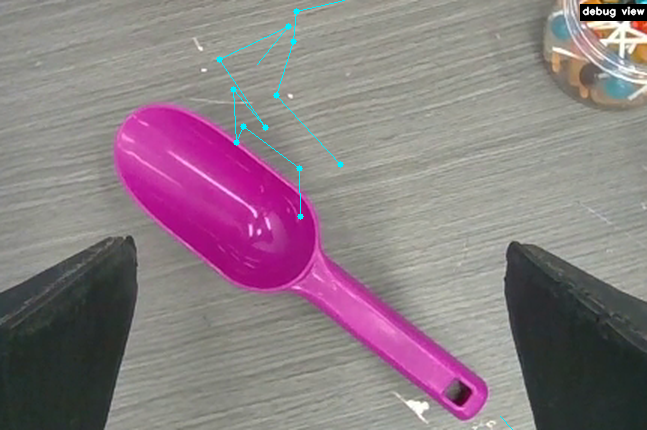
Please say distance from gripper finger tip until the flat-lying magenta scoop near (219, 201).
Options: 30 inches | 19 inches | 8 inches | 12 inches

8 inches

